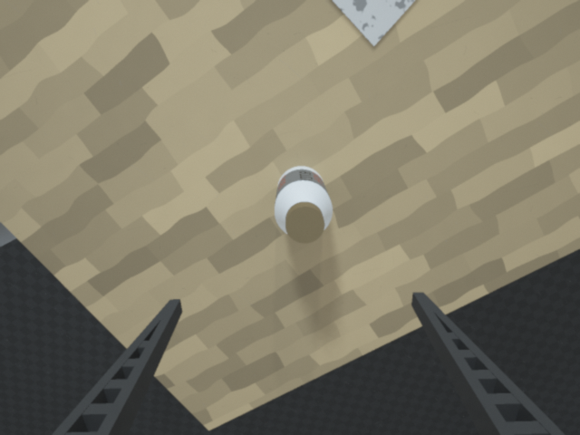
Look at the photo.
3D distance between the surface at (536, 262) and the bottle located at (303, 205) - 30.3 cm
the bottle located at (303, 205) range from camera - 25.6 cm
camera depth of the surface at (442, 203) - 35.9 cm
the surface at (536, 262) compared to the surface at (79, 33), nearer - The surface at (79, 33)
d(the surface at (79, 33), the surface at (557, 106)) - 45.1 cm
point-to-point distance the surface at (418, 391)–the surface at (442, 203) - 116.9 cm
the surface at (557, 106) observed depth - 32.6 cm
